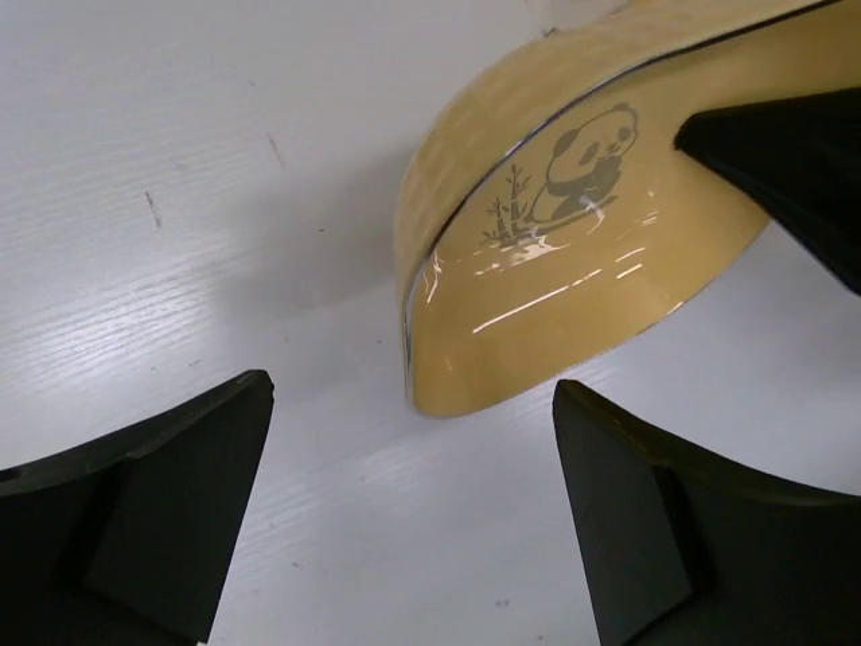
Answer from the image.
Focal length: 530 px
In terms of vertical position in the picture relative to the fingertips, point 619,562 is further down.
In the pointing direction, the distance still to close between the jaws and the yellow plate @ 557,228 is 0.058 m.
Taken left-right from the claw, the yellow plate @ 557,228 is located 0.049 m right.
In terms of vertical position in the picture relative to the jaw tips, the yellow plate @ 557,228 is further up.
